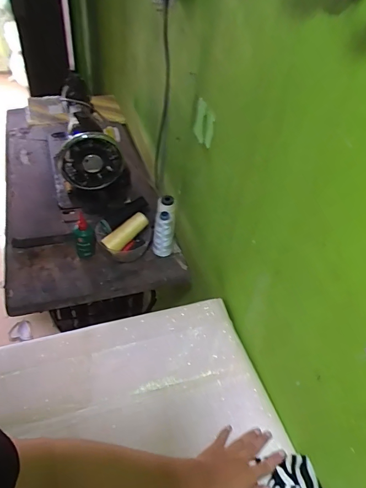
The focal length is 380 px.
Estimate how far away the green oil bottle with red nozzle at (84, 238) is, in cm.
81.8
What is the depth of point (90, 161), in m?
0.81
